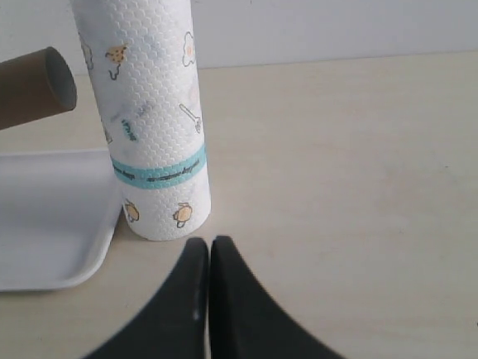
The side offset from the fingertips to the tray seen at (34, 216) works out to 0.172 metres to the left.
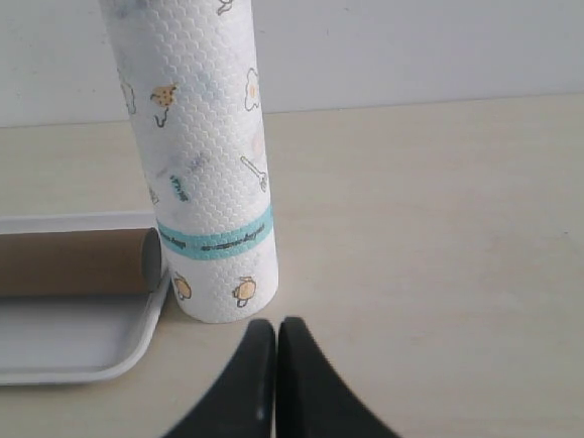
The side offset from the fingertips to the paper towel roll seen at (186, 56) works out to 0.046 metres to the left.
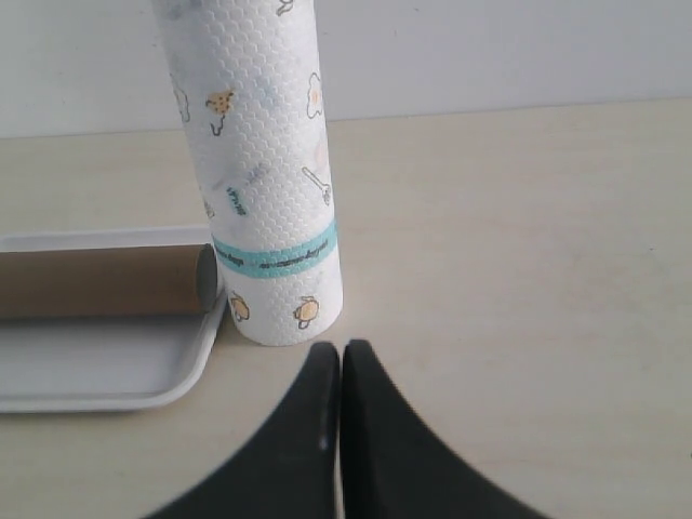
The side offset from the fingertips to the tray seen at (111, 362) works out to 0.155 metres to the left.
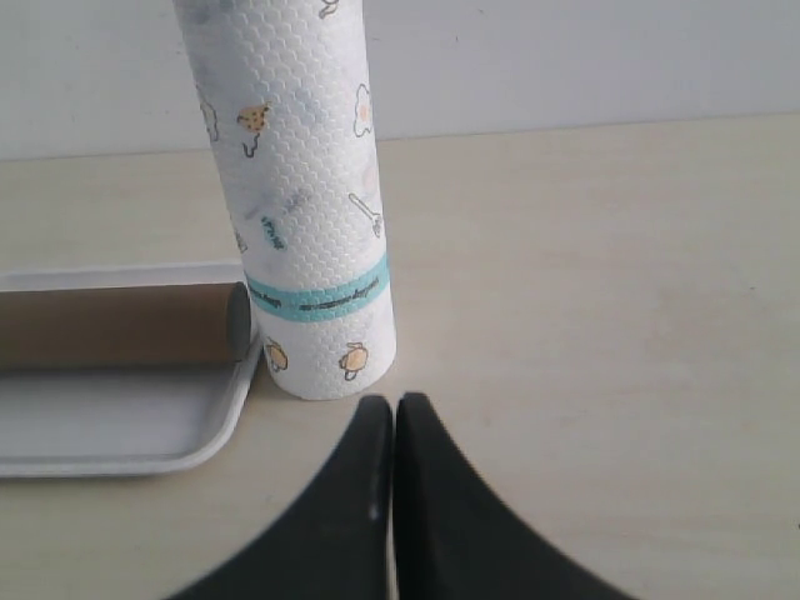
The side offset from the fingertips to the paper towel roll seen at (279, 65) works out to 0.047 metres to the left.
